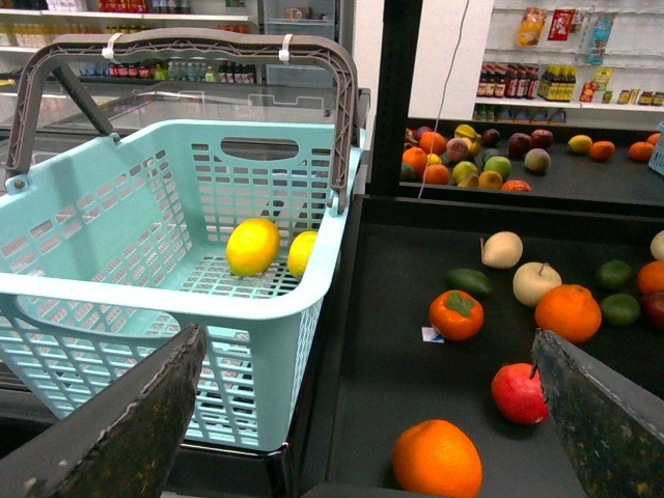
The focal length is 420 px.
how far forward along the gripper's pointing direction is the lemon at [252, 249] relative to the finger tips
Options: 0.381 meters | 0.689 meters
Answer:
0.381 meters
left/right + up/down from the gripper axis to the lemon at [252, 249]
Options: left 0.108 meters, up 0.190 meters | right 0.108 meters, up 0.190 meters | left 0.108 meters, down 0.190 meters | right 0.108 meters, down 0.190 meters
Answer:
left 0.108 meters, down 0.190 meters
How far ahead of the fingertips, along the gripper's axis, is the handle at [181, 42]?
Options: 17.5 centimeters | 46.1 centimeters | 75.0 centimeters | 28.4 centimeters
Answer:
28.4 centimeters
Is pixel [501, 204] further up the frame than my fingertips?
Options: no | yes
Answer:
yes
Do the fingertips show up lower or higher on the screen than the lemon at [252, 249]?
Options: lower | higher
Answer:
lower
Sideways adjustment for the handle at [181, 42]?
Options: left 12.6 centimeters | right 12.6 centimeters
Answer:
left 12.6 centimeters
